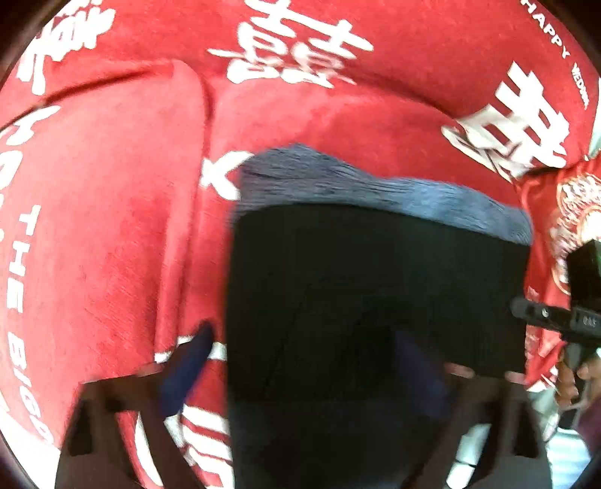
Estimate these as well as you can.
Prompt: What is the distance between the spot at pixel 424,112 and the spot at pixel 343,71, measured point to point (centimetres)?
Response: Roughly 12.6 centimetres.

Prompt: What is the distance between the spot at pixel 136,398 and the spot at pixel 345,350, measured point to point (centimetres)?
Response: Roughly 10.7 centimetres.

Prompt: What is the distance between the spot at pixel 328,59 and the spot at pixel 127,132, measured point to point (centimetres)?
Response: Roughly 25.0 centimetres.

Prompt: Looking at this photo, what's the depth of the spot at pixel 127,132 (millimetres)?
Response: Looks like 160 millimetres.

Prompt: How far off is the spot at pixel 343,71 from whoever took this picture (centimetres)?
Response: Roughly 23.6 centimetres from the viewpoint.

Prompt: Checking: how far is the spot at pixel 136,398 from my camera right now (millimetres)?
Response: Close to 53 millimetres.

